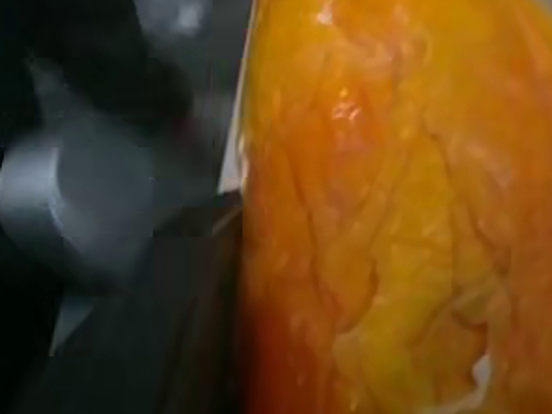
In this picture, how far from the camera is the surface at (185, 222), in millimetres? Just the number.
=> 79
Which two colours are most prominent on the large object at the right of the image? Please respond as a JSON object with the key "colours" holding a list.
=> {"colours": ["orange", "yellow"]}
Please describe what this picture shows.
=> The picture shows a close, blurry view of a large, shiny orange and yellow object with a wrinkled-looking surface on the right, beside a dark area with indistinct grey shapes on the left.
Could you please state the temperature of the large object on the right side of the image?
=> The temperature of that object cannot be determined from the photo.
